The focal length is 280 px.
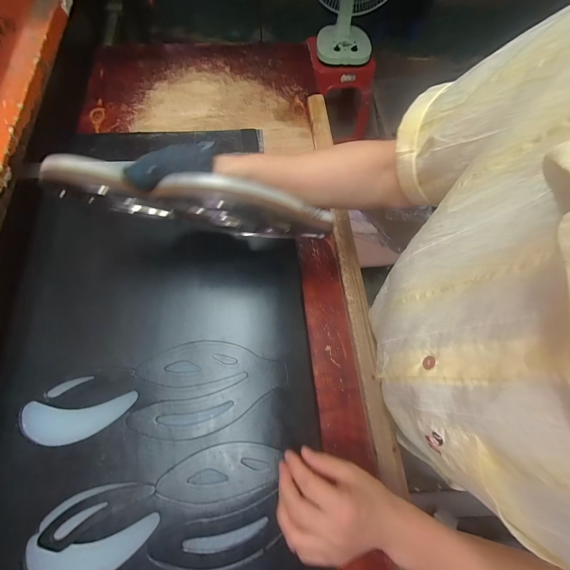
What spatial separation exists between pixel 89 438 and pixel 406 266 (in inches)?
15.76

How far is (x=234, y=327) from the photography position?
1.239 feet

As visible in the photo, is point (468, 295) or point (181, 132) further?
point (181, 132)

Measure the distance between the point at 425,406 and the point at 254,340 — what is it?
0.21m

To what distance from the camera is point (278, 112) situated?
60.1cm

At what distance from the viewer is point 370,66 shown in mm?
1257

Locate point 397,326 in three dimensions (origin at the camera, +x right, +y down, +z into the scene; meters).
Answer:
(0.109, 0.040, 0.269)

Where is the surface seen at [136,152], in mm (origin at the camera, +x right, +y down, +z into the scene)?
(-282, -252, 524)

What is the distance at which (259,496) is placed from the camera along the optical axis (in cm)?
31.2

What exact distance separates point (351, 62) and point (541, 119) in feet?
4.58

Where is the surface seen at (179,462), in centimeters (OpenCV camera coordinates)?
(-12.3, 20.6, 32.0)

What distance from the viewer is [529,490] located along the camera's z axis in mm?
171

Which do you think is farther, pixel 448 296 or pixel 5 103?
pixel 5 103

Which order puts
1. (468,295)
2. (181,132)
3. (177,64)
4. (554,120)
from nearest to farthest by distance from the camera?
(554,120) → (468,295) → (181,132) → (177,64)

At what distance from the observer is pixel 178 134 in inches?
22.26

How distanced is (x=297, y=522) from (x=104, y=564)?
208 millimetres

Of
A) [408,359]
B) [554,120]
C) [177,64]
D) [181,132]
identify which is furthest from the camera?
[177,64]

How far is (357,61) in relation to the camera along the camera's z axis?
1229 millimetres

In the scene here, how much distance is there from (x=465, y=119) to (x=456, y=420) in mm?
227

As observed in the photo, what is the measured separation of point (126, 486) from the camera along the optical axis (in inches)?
12.13

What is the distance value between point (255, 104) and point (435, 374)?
63.6cm

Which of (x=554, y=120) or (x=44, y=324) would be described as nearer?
(x=554, y=120)

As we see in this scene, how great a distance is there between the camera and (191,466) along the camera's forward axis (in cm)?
32.1
